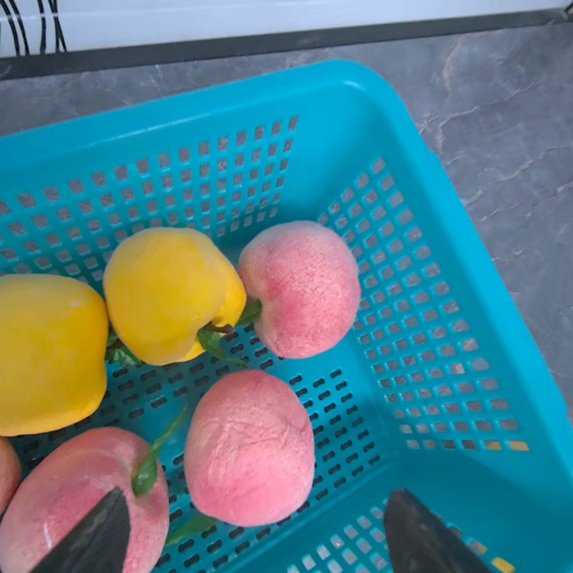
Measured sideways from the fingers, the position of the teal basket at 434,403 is 0.110 metres to the right.
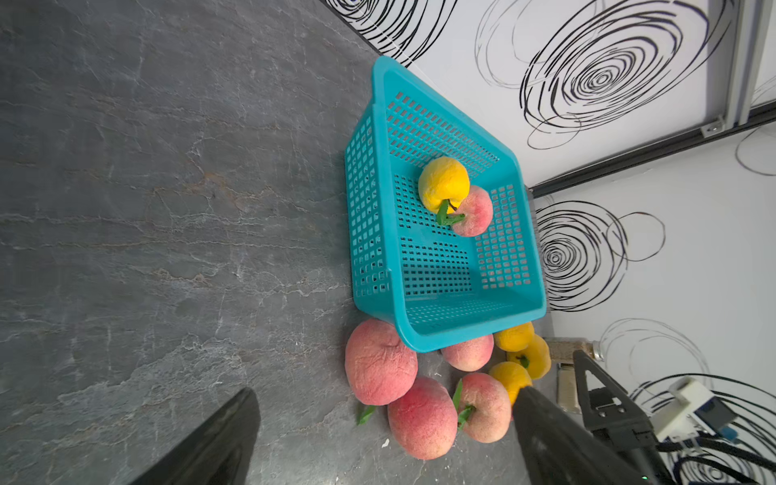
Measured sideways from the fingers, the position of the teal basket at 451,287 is 0.108 metres to the right.
